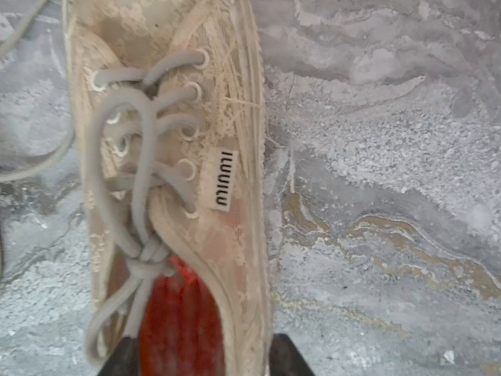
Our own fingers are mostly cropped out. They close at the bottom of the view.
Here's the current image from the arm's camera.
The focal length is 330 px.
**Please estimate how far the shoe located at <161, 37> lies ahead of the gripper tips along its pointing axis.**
9.8 centimeters

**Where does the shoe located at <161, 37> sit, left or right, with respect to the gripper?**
left

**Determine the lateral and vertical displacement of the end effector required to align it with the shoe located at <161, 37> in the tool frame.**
2.2 centimeters to the left; 6.9 centimeters up

